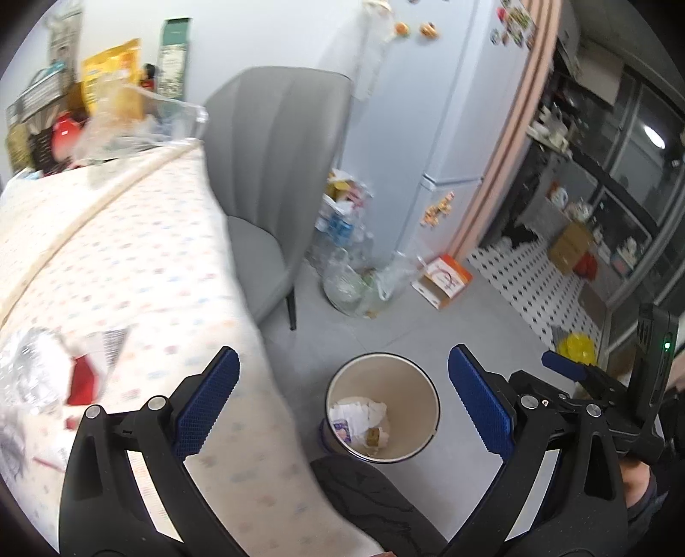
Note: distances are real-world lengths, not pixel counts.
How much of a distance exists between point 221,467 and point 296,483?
47mm

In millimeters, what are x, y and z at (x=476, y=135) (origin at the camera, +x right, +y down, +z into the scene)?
(504, -522, 794)

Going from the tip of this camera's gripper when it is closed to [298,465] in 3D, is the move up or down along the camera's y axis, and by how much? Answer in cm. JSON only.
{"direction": "down", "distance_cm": 8.6}

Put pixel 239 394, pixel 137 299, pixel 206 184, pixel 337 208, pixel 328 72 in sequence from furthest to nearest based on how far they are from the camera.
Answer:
pixel 337 208
pixel 328 72
pixel 206 184
pixel 137 299
pixel 239 394

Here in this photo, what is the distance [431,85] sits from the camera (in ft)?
2.220

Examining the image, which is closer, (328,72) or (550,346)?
(328,72)

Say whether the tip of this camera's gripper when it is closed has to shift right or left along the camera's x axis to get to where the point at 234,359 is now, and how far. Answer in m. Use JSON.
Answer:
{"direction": "left", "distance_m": 0.047}

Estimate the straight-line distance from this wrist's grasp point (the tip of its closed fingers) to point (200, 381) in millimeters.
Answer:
72

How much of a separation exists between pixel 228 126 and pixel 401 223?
2.432 ft

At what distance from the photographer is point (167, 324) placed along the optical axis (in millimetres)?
174

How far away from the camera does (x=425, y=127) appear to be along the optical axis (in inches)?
30.56

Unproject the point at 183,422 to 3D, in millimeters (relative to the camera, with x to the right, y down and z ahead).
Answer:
(-48, 45, 60)

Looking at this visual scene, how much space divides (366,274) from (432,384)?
635 millimetres

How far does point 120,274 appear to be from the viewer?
0.632 feet

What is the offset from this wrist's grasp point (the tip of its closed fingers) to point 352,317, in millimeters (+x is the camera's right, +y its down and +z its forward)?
(42, 149, 982)

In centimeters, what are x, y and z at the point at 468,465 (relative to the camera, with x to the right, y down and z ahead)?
(48.2, 73.0, 72.4)

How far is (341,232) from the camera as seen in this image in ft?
3.355

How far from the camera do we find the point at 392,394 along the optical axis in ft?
2.055

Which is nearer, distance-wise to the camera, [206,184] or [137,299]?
[137,299]

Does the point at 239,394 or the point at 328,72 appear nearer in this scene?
the point at 239,394

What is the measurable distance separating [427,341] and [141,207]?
111.3cm

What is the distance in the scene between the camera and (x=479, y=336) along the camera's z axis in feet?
3.796

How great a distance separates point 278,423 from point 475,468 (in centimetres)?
102.6

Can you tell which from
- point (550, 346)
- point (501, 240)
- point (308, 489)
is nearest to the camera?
point (308, 489)

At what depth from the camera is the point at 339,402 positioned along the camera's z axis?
673mm

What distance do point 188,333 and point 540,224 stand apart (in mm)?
3039

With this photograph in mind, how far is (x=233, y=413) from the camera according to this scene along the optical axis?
144mm
